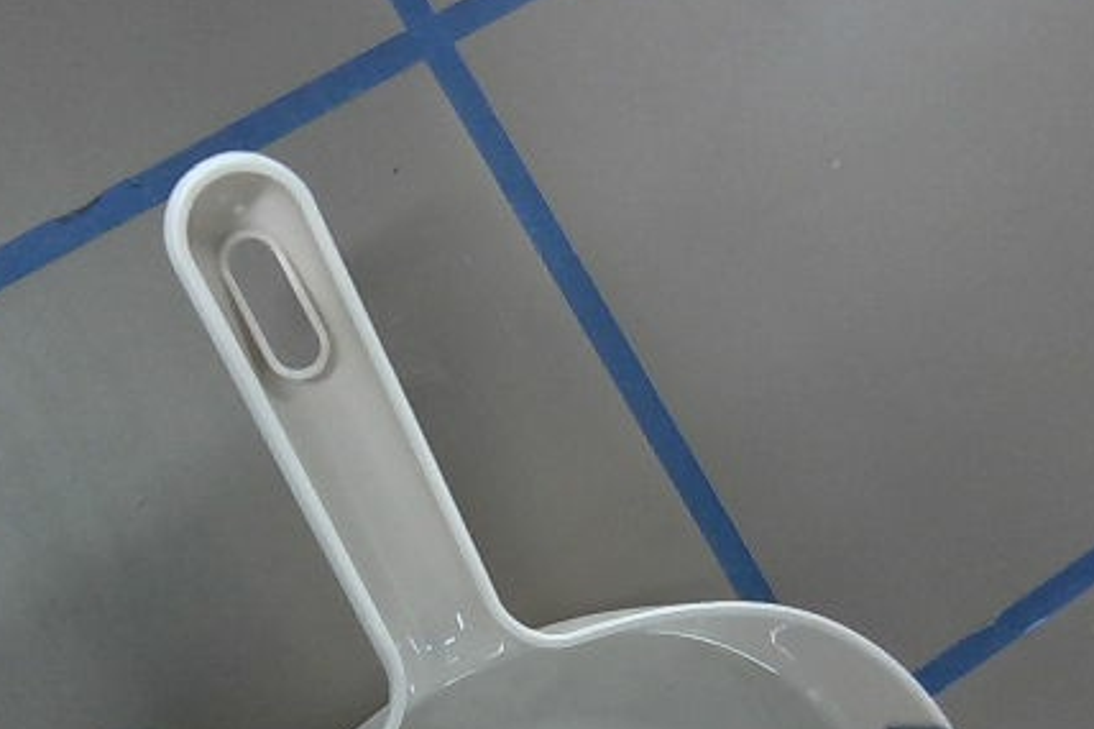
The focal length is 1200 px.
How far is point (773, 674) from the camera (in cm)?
35.2
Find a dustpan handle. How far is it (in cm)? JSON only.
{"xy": [246, 236], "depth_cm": 31.5}
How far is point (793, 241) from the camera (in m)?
0.361
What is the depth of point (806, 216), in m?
0.362
